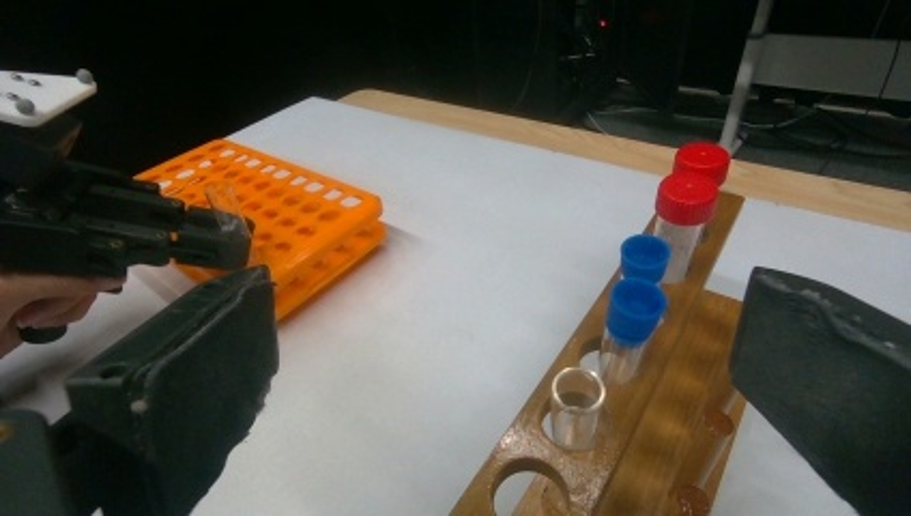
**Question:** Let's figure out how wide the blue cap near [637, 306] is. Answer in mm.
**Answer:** Around 14 millimeters

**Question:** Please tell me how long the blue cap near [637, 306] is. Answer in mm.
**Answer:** Around 21 millimeters

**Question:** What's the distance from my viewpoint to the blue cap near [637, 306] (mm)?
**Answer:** Around 144 millimeters

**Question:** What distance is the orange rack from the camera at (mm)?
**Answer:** Around 344 millimeters

